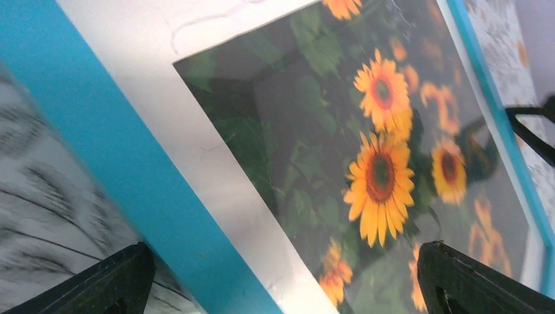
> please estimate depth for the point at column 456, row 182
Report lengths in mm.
Maybe 232 millimeters.
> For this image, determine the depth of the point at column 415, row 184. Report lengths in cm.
It's roughly 19.6 centimeters from the lens.
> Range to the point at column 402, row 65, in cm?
21.3 centimeters from the camera.
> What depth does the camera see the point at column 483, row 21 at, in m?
The depth is 0.361 meters.
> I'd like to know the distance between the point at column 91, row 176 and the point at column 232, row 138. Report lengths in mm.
approx 54 millimeters
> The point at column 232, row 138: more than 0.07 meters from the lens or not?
yes
